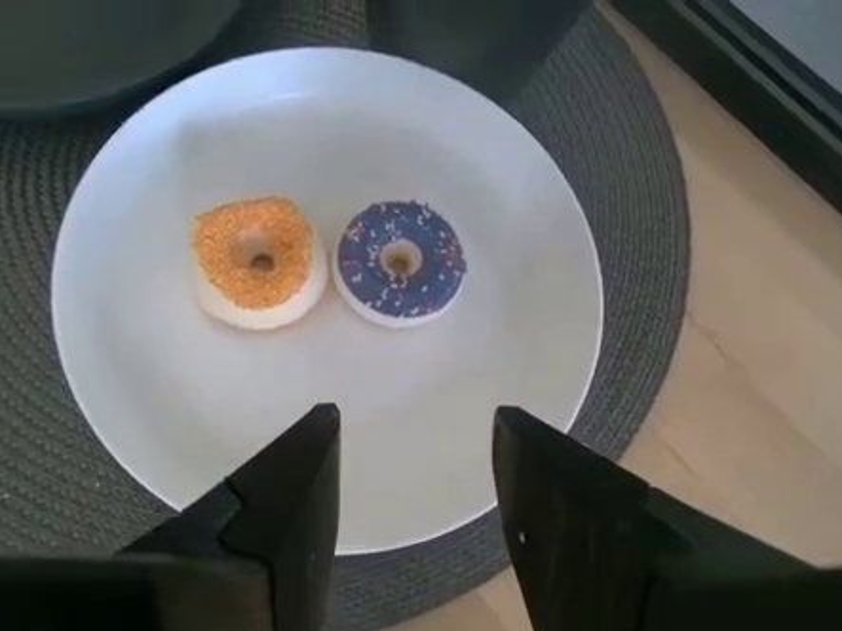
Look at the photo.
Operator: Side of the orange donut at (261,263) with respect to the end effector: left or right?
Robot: left
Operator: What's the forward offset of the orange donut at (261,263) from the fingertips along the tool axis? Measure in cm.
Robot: about 11.8 cm
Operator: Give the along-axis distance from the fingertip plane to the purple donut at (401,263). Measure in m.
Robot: about 0.134 m
